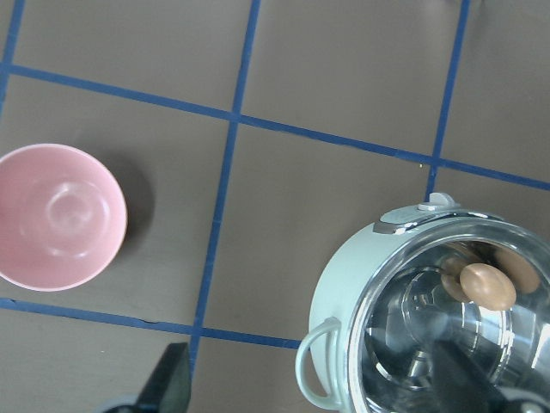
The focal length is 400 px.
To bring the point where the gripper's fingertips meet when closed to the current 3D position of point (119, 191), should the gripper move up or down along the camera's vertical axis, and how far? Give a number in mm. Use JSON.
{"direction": "up", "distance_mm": 72}

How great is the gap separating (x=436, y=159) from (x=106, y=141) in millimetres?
374

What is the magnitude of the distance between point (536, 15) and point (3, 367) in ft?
2.40

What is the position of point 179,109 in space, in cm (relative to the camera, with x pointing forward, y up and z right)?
(43.1, 10.4, -10.8)

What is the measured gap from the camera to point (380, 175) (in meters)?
0.46

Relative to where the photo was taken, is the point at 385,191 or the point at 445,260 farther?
the point at 385,191

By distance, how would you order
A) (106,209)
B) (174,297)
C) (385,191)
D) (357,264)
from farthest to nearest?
1. (385,191)
2. (174,297)
3. (106,209)
4. (357,264)

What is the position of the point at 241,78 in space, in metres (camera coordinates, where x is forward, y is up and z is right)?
(0.441, 0.141, -0.042)

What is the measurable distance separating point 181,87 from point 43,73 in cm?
14.1

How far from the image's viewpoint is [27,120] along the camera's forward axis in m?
0.41

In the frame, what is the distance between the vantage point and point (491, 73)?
48.5cm

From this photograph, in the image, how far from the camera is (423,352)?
1.395 feet

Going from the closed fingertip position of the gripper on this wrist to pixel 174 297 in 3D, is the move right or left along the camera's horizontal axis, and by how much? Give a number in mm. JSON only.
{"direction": "left", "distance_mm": 124}

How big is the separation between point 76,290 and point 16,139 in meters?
0.17

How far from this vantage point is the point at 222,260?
436 mm

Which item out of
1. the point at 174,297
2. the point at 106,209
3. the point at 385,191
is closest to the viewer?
the point at 106,209

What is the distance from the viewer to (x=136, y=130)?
1.391 ft

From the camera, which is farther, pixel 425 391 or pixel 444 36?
pixel 444 36

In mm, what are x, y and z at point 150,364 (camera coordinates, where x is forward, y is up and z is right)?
(424, -169, -137)

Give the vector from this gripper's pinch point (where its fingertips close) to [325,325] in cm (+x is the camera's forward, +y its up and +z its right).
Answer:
(17.2, -4.2, 2.7)

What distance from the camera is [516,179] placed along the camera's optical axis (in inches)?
19.29

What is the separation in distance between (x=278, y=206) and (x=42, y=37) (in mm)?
303

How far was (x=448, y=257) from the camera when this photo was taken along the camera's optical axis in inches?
16.37

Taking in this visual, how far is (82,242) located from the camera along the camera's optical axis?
404mm

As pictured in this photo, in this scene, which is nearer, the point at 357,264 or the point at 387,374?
the point at 357,264

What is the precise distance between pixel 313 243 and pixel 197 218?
132 mm

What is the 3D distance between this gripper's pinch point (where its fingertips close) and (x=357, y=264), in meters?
0.20
